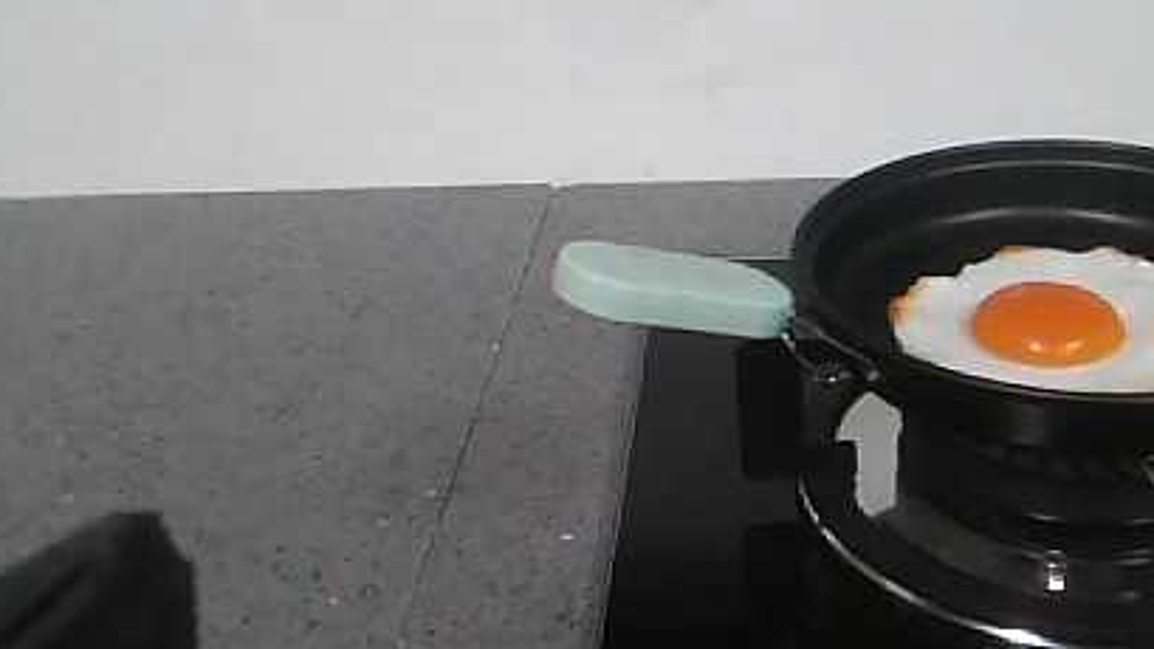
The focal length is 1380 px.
The true length of the pale green handle at <633, 283>, not its pixel size, is 6.3 centimeters.
From the lens, the pale green handle at <633, 283> is about 33.9 centimeters away.
